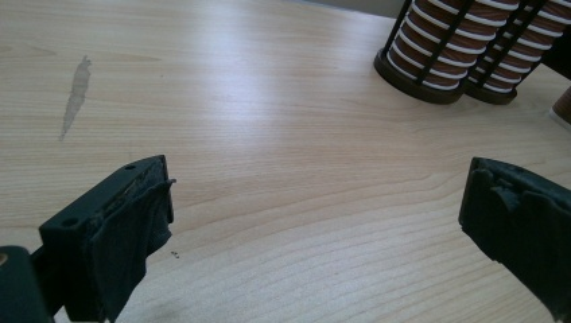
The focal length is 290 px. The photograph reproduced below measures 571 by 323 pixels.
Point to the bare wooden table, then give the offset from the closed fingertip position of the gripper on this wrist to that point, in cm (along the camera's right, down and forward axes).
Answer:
[270,121], offset (-2.2, -3.8, 10.8)

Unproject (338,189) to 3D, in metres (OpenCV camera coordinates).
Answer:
(0.034, 0.018, 0.191)

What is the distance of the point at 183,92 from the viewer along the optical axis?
0.222 metres

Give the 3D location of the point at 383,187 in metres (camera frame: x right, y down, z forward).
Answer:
(0.067, 0.018, 0.202)

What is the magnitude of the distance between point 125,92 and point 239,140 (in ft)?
0.292

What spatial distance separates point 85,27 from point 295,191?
0.236 metres

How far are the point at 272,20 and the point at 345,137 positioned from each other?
0.217m

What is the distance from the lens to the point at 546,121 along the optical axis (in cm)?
35.8

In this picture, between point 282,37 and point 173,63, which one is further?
point 282,37

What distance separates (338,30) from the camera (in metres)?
0.399

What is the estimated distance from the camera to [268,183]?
180 mm

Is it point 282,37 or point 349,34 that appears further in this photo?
point 349,34

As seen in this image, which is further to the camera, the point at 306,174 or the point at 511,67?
the point at 511,67

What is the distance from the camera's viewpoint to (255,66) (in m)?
0.274

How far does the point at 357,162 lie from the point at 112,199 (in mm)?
175

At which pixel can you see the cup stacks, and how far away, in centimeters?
[463,46], 27.6 centimeters

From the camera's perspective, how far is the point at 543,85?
46.1cm

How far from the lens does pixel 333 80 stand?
0.965 feet

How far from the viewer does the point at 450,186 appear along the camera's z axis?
0.724ft
